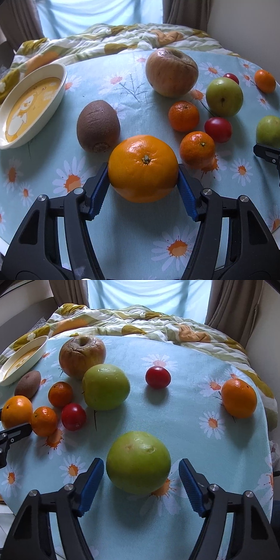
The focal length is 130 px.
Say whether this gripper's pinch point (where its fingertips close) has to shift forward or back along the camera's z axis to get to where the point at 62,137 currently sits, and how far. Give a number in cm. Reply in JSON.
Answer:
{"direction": "forward", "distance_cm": 2.6}

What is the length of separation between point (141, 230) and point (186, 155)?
8.4cm

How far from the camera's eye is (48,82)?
0.211 metres

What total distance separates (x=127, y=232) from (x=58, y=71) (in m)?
0.281

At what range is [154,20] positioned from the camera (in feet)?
3.183

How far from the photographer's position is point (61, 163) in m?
0.141

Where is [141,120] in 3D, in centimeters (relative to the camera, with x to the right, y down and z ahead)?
(0.1, -2.4, 16.2)

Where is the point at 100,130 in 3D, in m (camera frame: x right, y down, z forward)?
(-0.038, -0.009, 0.122)

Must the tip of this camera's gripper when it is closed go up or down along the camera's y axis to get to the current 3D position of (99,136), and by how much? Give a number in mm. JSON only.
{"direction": "up", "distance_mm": 30}

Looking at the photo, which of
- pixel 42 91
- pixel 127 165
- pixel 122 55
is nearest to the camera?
pixel 127 165

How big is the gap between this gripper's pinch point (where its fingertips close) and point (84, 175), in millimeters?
66

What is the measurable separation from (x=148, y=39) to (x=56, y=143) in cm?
67.0

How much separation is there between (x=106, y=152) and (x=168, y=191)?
0.081 metres

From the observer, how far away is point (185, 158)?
0.118 metres

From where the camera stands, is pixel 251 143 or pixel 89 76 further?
pixel 89 76

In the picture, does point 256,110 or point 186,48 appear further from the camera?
point 186,48

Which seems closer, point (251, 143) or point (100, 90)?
point (251, 143)

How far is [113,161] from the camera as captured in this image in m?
0.097

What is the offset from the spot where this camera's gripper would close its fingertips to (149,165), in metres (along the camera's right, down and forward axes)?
(0.003, -0.009, -0.044)

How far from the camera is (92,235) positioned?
0.104m

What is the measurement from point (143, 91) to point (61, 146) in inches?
5.45

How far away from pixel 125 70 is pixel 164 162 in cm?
18.9

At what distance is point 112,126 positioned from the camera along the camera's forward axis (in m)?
0.128

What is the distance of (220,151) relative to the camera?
138mm

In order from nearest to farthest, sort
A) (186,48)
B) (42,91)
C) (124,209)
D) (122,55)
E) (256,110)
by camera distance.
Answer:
(124,209) → (256,110) → (42,91) → (122,55) → (186,48)

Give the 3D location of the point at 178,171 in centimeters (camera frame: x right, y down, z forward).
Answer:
(3.1, 2.6, 10.1)

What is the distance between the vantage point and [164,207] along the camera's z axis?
0.380ft
